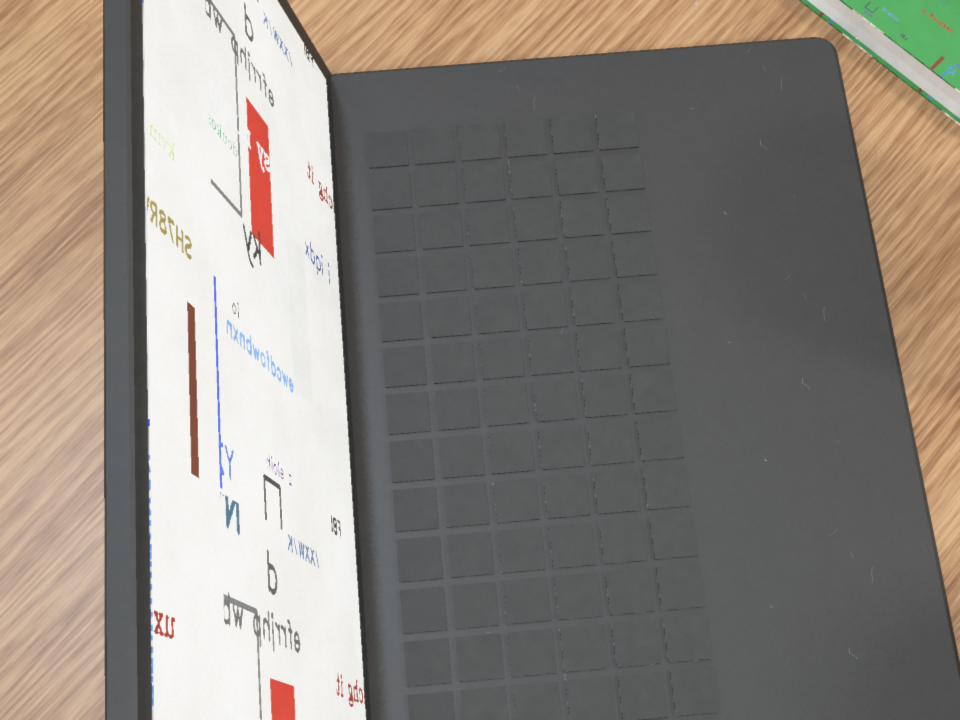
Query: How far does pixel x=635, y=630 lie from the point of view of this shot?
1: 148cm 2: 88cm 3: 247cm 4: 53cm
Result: 4
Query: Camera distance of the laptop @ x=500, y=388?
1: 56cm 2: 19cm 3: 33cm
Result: 1
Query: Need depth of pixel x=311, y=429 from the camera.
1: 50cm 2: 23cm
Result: 1
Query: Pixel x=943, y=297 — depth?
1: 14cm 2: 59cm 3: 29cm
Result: 2
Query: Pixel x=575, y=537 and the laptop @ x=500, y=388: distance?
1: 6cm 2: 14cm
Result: 1
